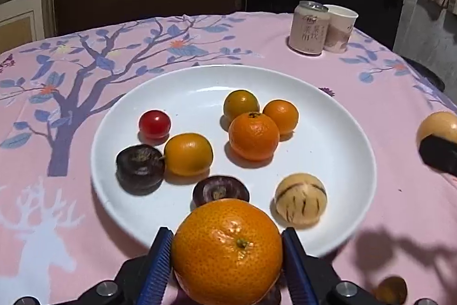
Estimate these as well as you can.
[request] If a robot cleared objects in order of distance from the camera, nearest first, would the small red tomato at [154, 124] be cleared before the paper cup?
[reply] Yes.
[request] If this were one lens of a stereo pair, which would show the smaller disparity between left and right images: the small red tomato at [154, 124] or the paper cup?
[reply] The paper cup.
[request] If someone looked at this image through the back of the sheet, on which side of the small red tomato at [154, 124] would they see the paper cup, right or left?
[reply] Left.
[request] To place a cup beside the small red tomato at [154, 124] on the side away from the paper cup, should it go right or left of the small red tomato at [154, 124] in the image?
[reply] Left.
